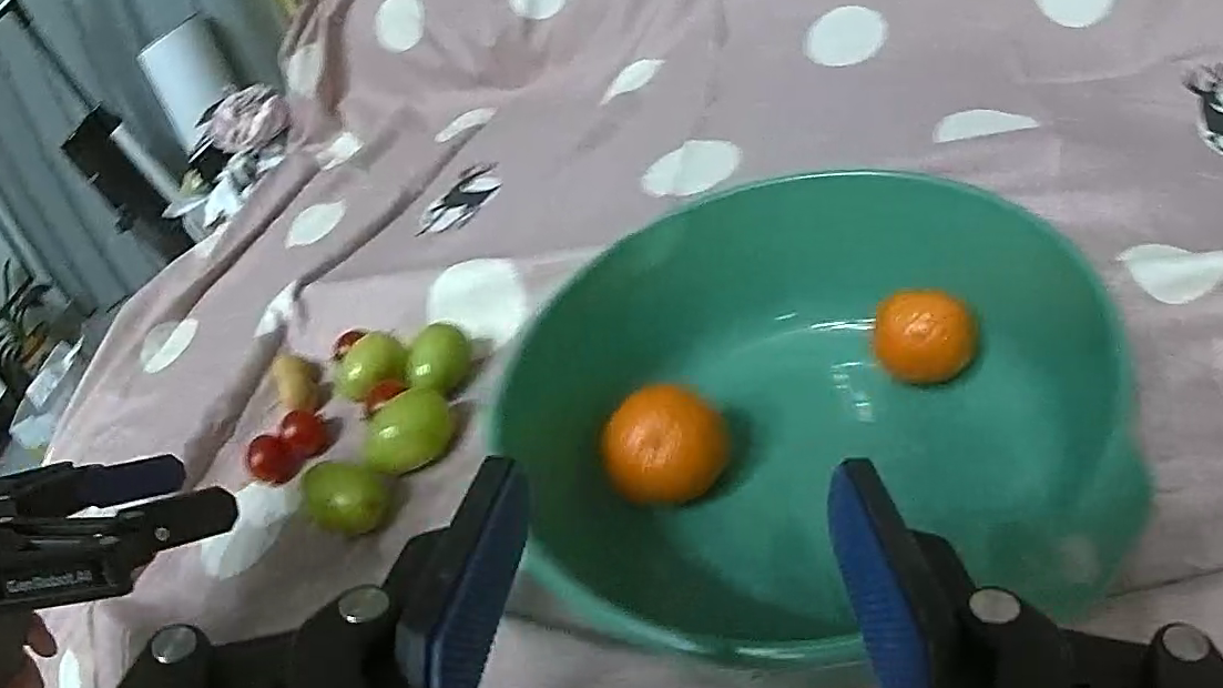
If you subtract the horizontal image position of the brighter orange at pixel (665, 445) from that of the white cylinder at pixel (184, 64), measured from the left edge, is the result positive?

no

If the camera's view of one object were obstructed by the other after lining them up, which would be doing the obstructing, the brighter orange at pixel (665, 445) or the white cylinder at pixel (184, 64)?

the brighter orange

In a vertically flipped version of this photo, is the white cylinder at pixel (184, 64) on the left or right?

left

